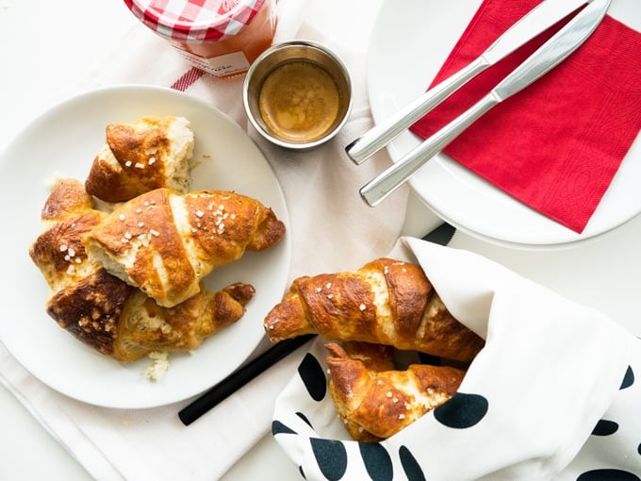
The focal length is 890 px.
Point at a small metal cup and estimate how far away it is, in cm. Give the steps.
Location: (281, 59)
Edges: (242, 93), (351, 82)
Size in the image = sqrt((351 - 242)^2 + (93 - 82)^2) = 110 px
Actual size: about 6.6 cm
Depth = focal length * actual size / size in the image = 890 * 6.6 / 110 = 53.4 cm
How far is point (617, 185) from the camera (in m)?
0.521
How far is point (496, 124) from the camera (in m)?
0.529
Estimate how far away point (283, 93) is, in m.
0.553
